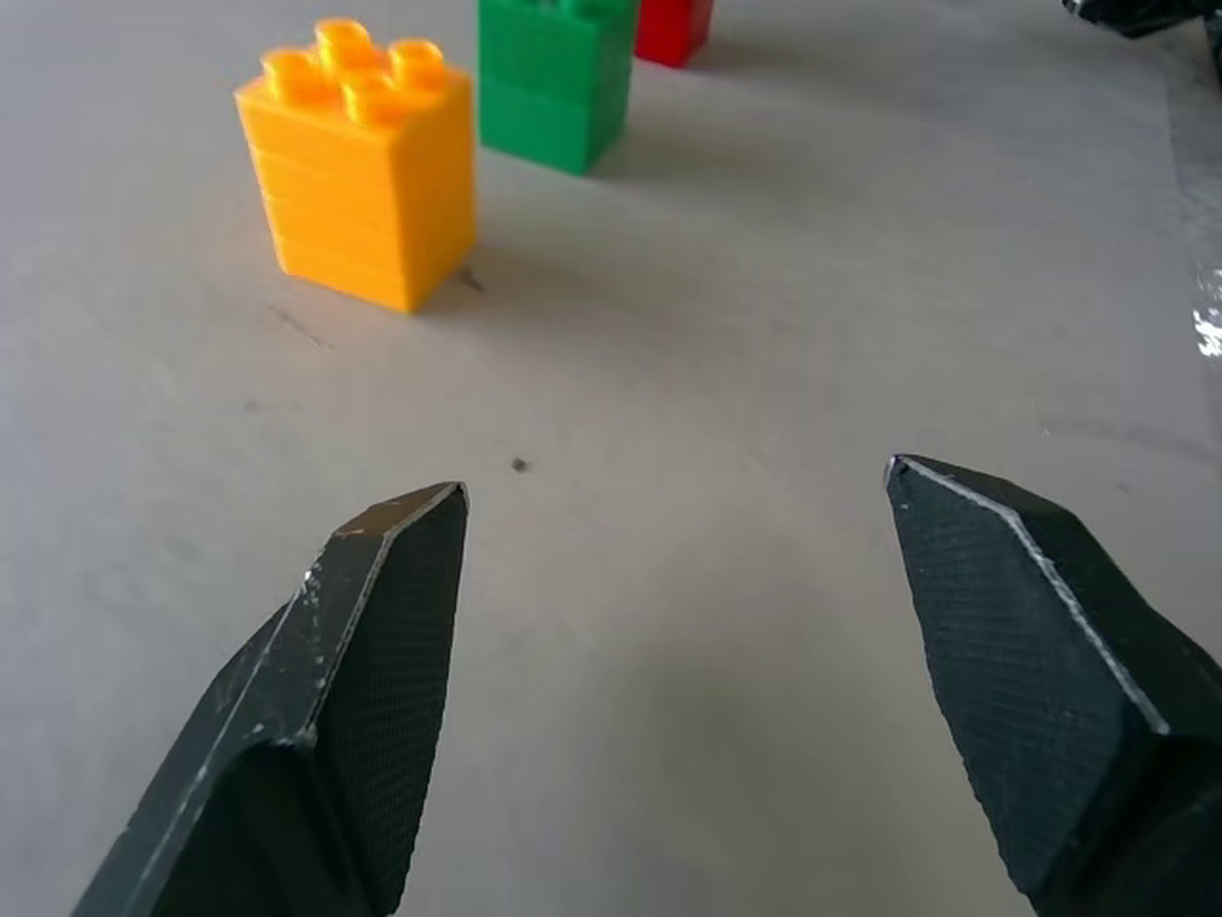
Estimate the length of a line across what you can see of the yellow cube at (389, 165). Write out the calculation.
Real size: about 4.5 cm
Endpoints: (254, 168), (472, 164)
Apparent size = sqrt((472 - 254)^2 + (168 - 164)^2) = 218 px
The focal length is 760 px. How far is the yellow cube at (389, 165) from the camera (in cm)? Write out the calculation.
Distance = focal length * real size / apparent size = 760 * 4.5 / 218 = 15.7 cm
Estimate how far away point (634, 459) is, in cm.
14.8
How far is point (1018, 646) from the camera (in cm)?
7.1
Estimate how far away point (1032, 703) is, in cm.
6.9
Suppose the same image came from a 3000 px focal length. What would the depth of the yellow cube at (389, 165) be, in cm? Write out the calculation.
Distance = focal length * real size / apparent size = 3000 * 4.5 / 218 = 61.9 cm
